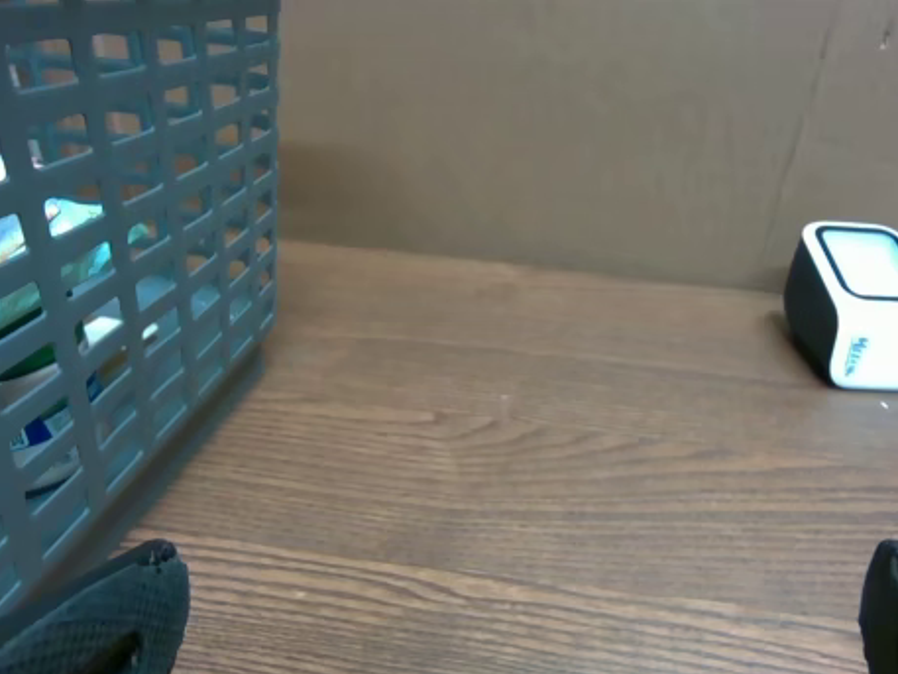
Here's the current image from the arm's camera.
How far do the fingertips need to slide left or right to match up with the scanner at (x=869, y=309)? Roughly is fine. Answer in a sentence.
Answer: I'd say 248mm right.
Along the direction of approach, how far does the basket at (x=81, y=291) lie ahead of the tips? Roughly is fine. Tell me briefly.
Answer: Roughly 140mm ahead of the tips.
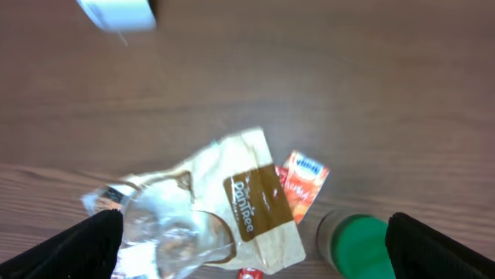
How far do the fingertips need to slide left or right to match up with the bag at (x=233, y=202)? Roughly is fine. Answer in a sentence.
Answer: I'd say 25mm left.
Along the direction of approach, how far does the bag at (x=233, y=202) lie ahead of the tips? Roughly is fine. Tell me briefly.
Answer: Roughly 159mm ahead of the tips.
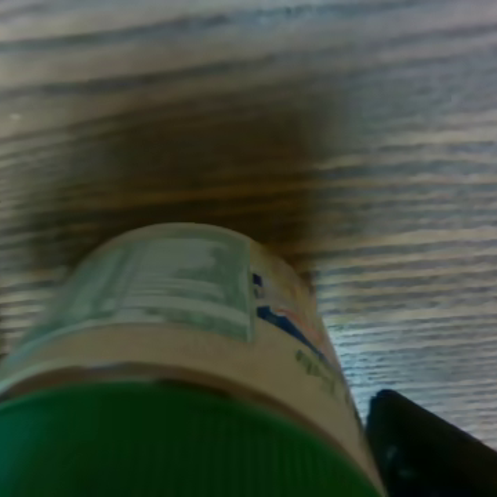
How far do the fingertips need to slide left or right to match up with the green-capped bottle at (x=158, y=298)? Roughly is fine. Answer in a sentence.
Answer: I'd say 3mm left.
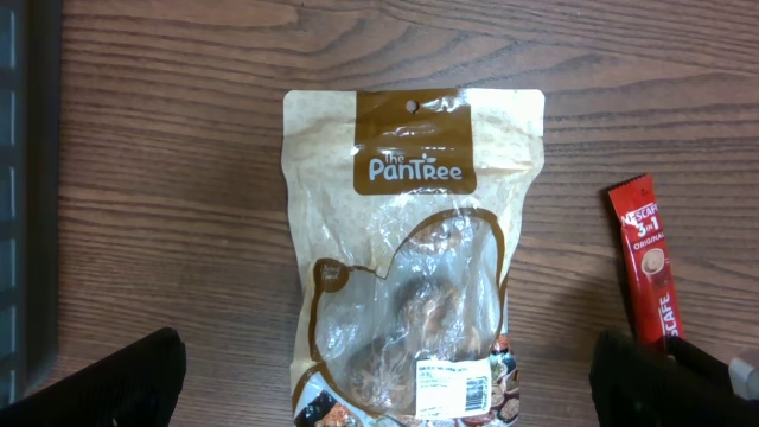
How far do the fingertips need to slide left or right to match up with the snack pouch at (x=408, y=261)? Roughly is fine. Answer in a sentence.
Answer: I'd say 17mm right.
